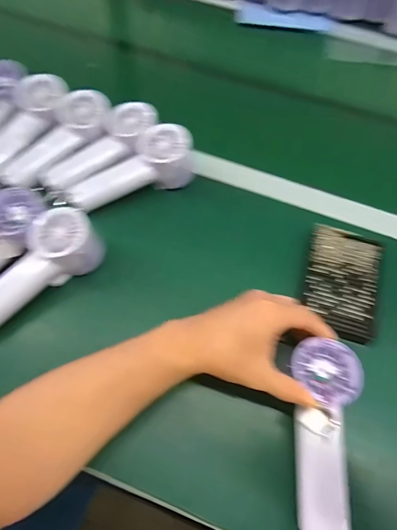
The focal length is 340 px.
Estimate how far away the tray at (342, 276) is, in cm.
41.9
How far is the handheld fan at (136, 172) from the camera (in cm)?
46.7
